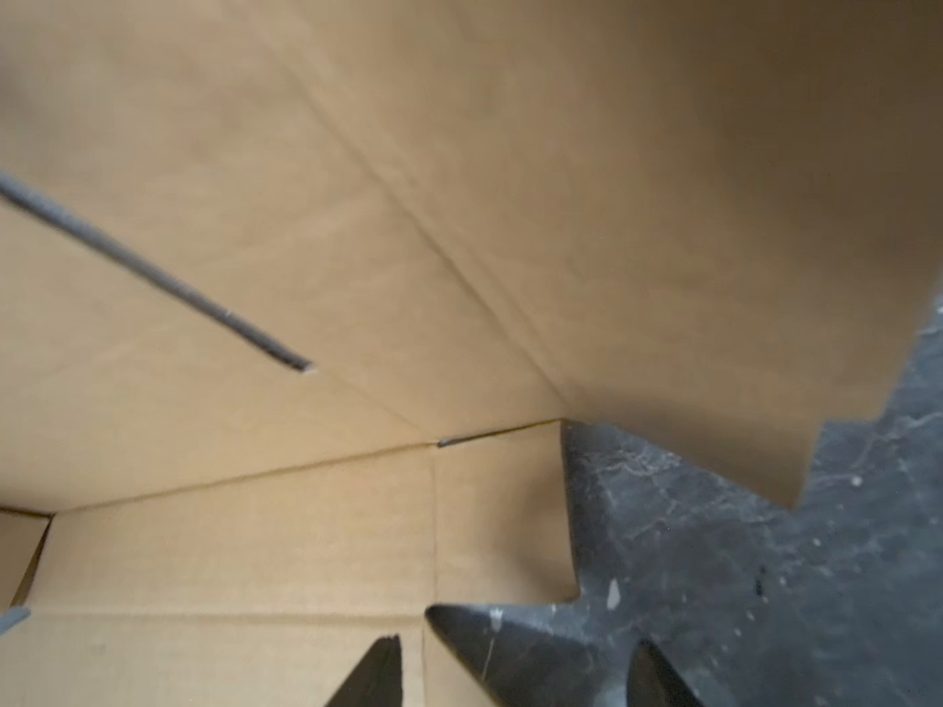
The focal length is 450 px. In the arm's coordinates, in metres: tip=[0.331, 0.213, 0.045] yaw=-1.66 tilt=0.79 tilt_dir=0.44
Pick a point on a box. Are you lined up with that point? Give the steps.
Box: pixel (191, 473)
Where the gripper would land if lowered vertically: (565, 621)
Error right in the picture ~ -0.152 m
Error up in the picture ~ 0.042 m
Picture right, in the arm's axes = (cos(yaw), sin(yaw)) = (cos(-1.66), sin(-1.66)) = (-0.089, -0.996)
Picture up, in the arm's axes = (-sin(yaw), cos(yaw)) = (0.996, -0.089)
Move = error right * picture right + error up * picture up = -0.152 * (-0.089, -0.996) + 0.042 * (0.996, -0.089) = (0.055, 0.148) m
Target = tip + move = (0.331, 0.213) + (0.055, 0.148) = (0.386, 0.361) m
Distance to move = sqrt(0.055**2 + 0.148**2) = 0.158 m
Lined up (within 0.02 m)? 0.158 >= 0.02, so no
